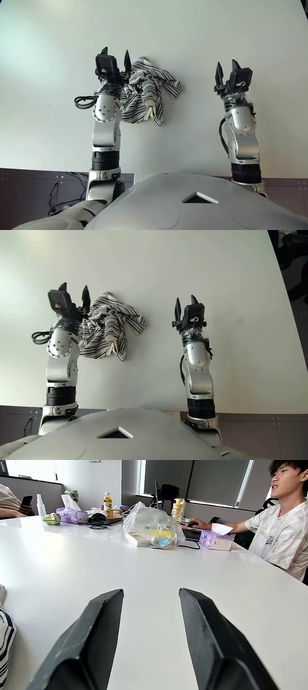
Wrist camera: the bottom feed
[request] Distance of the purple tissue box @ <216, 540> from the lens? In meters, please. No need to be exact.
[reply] ~0.66 m.
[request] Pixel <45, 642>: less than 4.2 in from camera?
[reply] No.
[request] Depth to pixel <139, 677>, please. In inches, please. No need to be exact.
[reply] ~6 in.
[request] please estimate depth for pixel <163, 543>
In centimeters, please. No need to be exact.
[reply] ~58 cm.
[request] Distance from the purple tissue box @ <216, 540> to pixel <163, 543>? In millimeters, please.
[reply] ~258 mm.
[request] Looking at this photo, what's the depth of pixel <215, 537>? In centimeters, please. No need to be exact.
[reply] ~65 cm.
